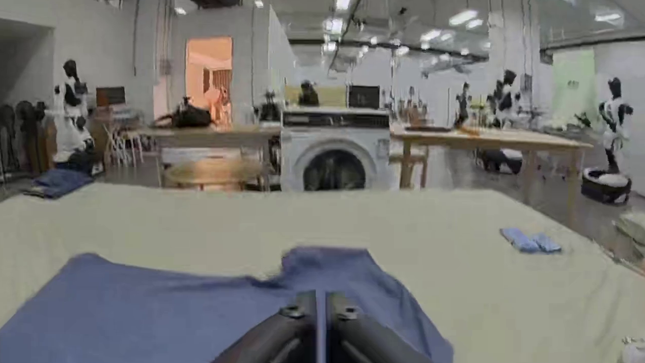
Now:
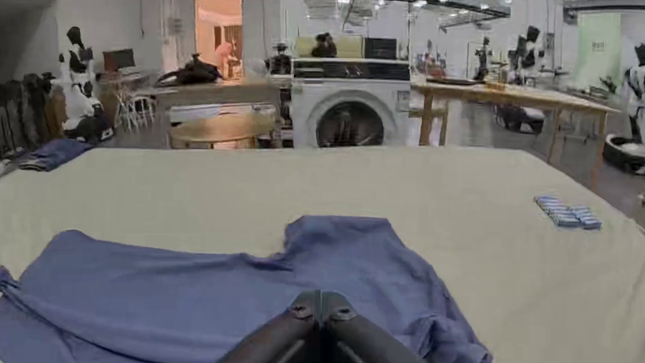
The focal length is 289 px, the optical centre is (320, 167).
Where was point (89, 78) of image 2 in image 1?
[82, 112]
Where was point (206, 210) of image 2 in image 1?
[209, 242]
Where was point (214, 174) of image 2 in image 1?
[213, 212]
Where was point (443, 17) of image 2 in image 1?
[425, 63]
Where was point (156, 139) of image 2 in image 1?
[146, 178]
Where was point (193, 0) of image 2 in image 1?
[185, 43]
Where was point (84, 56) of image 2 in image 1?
[79, 90]
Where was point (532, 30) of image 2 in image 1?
[508, 74]
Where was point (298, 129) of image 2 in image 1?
[285, 175]
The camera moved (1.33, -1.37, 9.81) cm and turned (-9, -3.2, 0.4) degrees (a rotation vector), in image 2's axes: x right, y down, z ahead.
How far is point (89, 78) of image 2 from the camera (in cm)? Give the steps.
Same point in image 1: (82, 112)
Lens distortion: too large to triangulate
Depth by eye ≈ 287.7 cm
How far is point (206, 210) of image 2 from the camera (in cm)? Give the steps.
Same point in image 1: (209, 242)
Lens distortion: too large to triangulate
Depth by eye ≈ 54.7 cm
